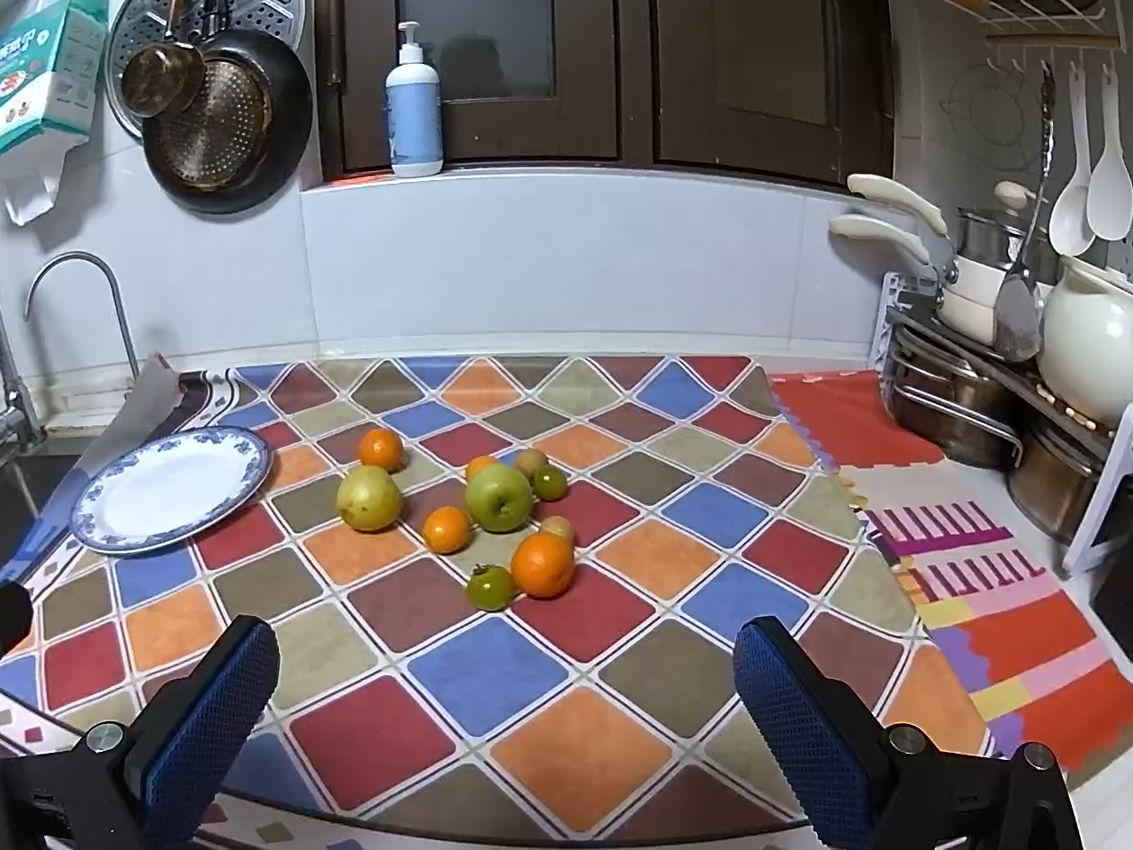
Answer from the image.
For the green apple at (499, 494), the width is 5 cm.
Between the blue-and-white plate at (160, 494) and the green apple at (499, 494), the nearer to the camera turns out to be the green apple.
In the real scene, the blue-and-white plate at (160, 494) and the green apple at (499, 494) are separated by 33 cm, point to point.
